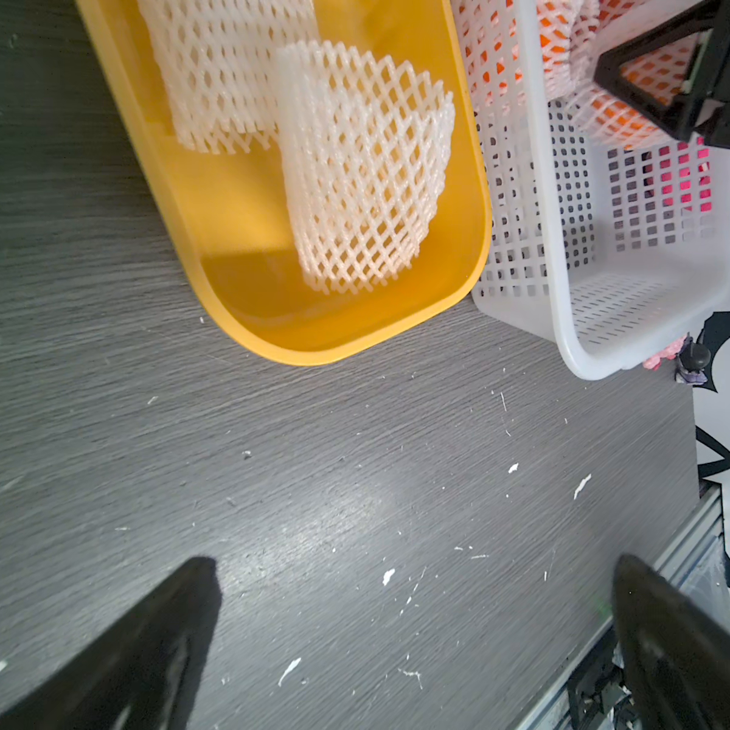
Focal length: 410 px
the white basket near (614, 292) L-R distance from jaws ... Right by 7.0 in.
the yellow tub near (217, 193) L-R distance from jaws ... Left by 3.7 in.
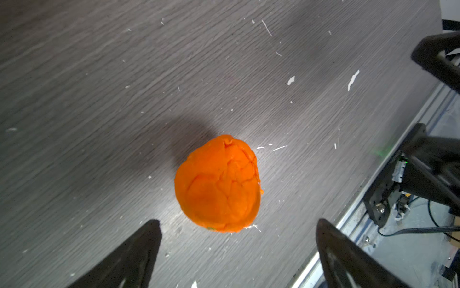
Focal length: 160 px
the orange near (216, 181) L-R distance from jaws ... Left by 0.4 in.
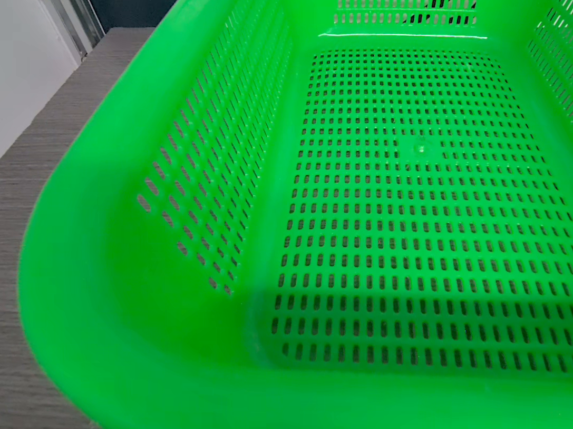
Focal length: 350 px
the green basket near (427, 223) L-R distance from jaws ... Right by 2.3 in.
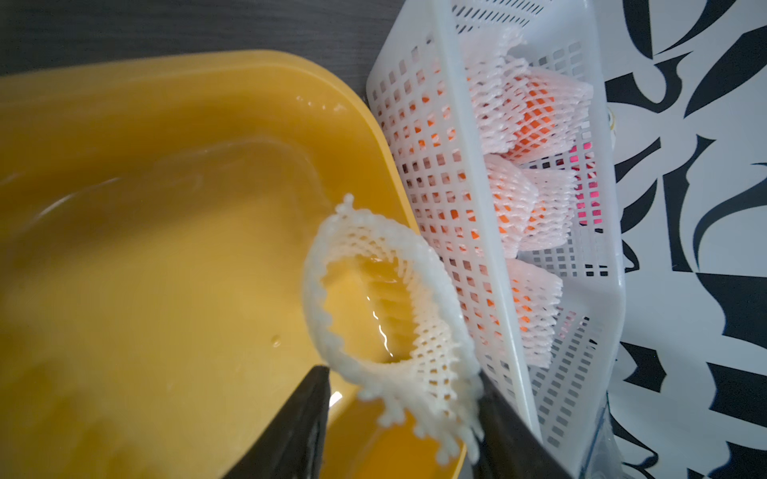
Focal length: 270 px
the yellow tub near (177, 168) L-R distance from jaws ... Left by 4.1 in.
